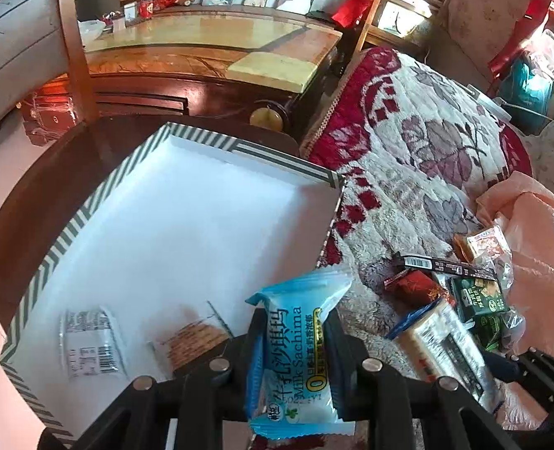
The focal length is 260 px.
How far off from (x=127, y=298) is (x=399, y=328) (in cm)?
21.5

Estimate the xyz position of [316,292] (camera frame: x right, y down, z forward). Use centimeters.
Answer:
(1.6, 2.7, 10.0)

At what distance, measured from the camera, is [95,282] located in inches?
7.40

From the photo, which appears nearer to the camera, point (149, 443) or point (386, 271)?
point (149, 443)

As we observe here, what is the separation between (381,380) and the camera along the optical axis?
62 mm

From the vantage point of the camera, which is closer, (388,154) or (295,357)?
(295,357)

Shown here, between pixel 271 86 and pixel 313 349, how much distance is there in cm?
49.5

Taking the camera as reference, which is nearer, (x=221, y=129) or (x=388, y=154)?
(x=221, y=129)

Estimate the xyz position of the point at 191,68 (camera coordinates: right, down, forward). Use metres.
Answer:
(-0.187, -0.342, 0.458)

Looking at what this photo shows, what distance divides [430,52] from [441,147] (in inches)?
41.94

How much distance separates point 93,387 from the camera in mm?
134

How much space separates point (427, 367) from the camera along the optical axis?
12.5 cm

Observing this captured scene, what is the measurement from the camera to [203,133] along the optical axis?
0.273 m

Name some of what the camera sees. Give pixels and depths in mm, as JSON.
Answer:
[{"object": "striped box", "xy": [89, 213], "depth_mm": 204}, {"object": "Sachima packet", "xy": [294, 351], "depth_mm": 88}]

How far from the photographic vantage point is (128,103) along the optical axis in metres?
0.587

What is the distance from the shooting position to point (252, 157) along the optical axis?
27.4 cm

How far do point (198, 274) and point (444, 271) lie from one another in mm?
251

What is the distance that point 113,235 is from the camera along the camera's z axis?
218 millimetres
